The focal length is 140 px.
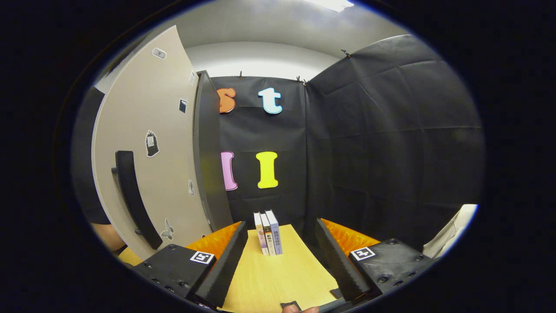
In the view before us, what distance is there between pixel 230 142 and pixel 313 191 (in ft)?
2.413

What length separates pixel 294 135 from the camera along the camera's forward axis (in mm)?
1059

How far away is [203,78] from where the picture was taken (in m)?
0.356

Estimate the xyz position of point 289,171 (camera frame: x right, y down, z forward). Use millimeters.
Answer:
(77, 96, 1057)

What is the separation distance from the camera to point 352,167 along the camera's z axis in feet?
2.251

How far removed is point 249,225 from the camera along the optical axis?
973mm

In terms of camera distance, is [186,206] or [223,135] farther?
[223,135]

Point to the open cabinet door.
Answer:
(148, 143)

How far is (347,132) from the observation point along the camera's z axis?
70.3 cm

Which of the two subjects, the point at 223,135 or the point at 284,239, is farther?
the point at 223,135

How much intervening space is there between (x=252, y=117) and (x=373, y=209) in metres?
0.995

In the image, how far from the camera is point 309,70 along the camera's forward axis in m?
1.158

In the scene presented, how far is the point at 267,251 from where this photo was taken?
0.549m

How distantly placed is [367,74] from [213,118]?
2.651 ft

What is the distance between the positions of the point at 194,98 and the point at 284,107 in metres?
0.787

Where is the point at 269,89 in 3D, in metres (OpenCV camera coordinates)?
(-0.079, -0.640, 0.986)

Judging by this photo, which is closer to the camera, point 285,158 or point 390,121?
point 390,121

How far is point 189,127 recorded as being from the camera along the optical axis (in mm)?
336

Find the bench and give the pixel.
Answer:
(278, 278)
